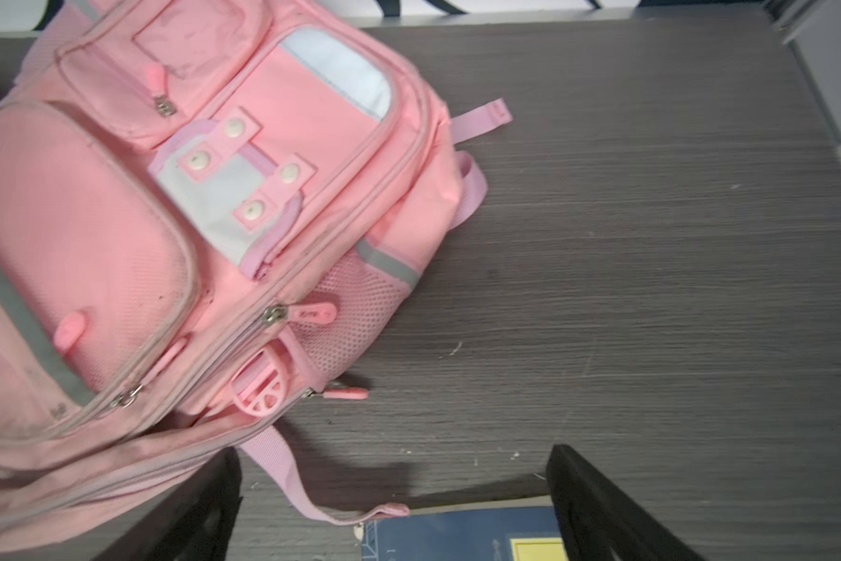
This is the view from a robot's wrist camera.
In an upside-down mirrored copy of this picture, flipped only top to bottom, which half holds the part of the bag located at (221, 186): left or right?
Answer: left
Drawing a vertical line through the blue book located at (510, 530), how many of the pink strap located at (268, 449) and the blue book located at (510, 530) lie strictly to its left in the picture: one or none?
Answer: one
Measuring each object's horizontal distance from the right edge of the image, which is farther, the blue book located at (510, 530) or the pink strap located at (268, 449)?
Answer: the pink strap
